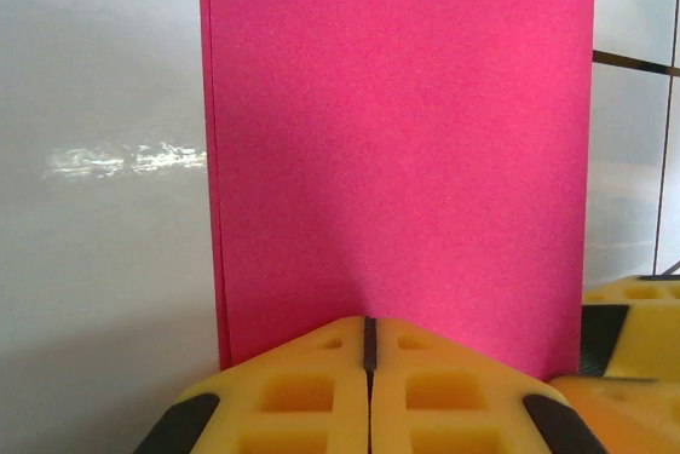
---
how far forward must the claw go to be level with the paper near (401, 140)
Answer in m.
about 0.019 meters
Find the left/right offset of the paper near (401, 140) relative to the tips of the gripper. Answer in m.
right by 0.006 meters
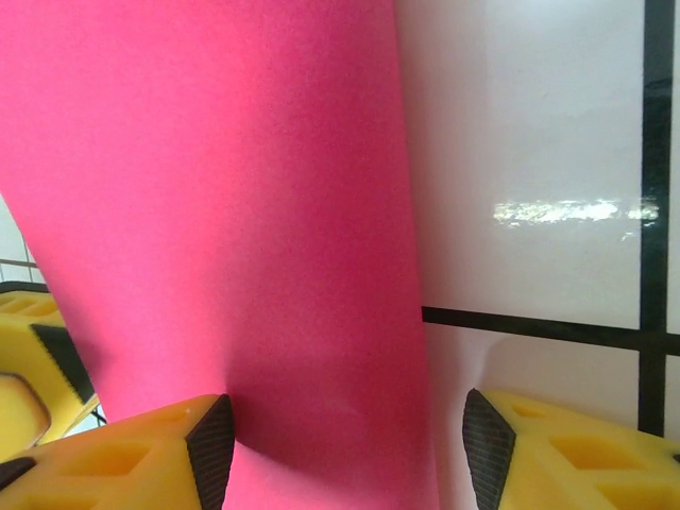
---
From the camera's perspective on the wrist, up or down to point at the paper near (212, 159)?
up
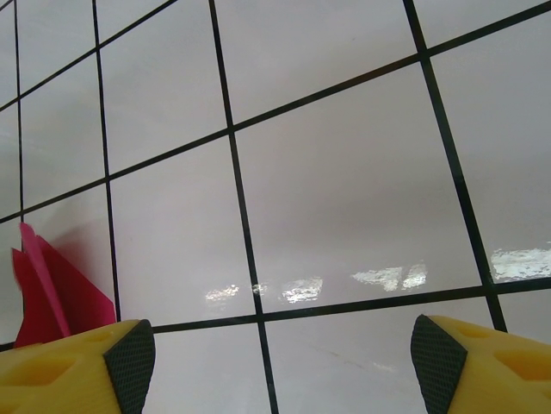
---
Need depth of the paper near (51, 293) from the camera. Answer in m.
about 0.222 meters
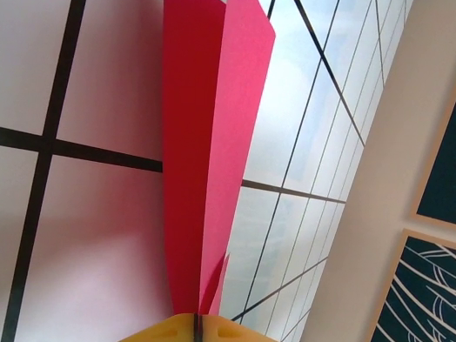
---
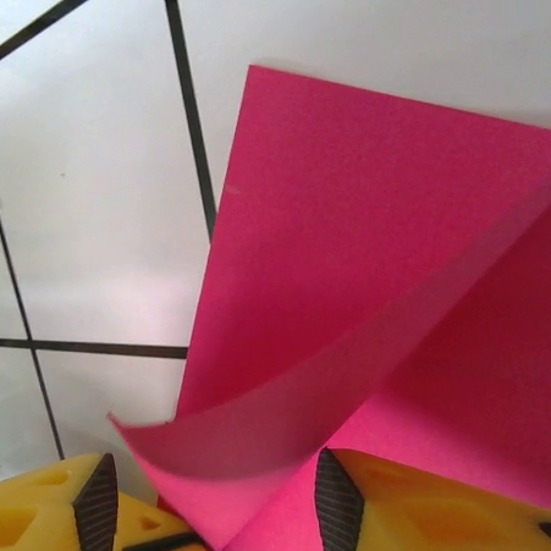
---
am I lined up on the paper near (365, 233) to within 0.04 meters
no
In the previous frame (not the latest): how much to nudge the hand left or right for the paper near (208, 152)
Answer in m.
right by 0.003 meters
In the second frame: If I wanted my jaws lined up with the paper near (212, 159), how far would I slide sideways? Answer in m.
left by 0.030 meters
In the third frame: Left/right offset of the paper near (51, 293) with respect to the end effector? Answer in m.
left by 0.150 meters
